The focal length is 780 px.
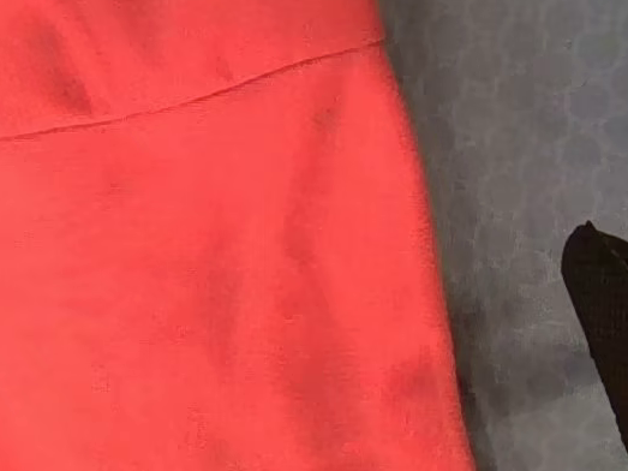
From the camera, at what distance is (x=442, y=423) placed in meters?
0.160

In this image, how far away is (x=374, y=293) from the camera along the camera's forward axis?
0.155 m

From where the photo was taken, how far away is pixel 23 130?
15.4 centimetres

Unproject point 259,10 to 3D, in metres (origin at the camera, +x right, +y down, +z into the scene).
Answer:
(-0.010, -0.041, 0.143)

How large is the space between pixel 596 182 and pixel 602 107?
0.014m

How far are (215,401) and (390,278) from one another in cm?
4.6

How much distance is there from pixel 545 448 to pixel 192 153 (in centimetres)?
9.5

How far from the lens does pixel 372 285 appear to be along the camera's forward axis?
15.5 cm

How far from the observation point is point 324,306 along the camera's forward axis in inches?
6.18

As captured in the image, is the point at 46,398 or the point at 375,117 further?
the point at 46,398

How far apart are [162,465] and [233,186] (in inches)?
2.64

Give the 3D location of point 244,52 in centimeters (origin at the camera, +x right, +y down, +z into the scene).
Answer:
(-1.4, -3.4, 14.5)

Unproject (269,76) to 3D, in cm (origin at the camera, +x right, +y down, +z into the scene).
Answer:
(-0.9, -3.0, 14.7)

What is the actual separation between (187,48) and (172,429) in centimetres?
8.2

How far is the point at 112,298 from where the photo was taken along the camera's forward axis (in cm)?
16.2

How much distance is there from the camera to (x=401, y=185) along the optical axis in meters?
0.150

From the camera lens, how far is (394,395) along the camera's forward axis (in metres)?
0.156

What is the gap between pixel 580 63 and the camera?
5.76 inches
